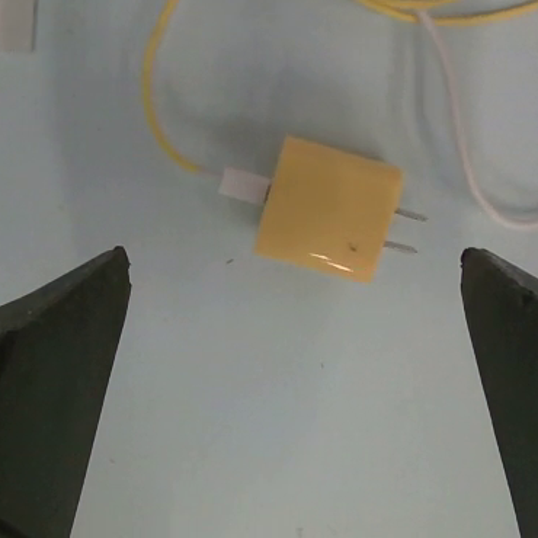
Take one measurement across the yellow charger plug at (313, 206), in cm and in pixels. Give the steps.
Actual span ≈ 5.8 cm
Endpoints: (222, 182), (388, 226)
Span in the image = √((388 − 222)² + (226 − 182)²) = 172 px
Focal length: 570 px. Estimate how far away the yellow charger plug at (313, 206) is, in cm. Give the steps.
Depth = focal length × actual span ÷ span in the image = 570 × 5.8 ÷ 172 = 19.2 cm
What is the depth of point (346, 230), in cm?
18.8
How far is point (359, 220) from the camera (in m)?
0.188
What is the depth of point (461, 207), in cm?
21.5
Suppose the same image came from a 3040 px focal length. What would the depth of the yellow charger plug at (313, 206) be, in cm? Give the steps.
Depth = focal length × actual span ÷ span in the image = 3040 × 5.8 ÷ 172 = 102.5 cm
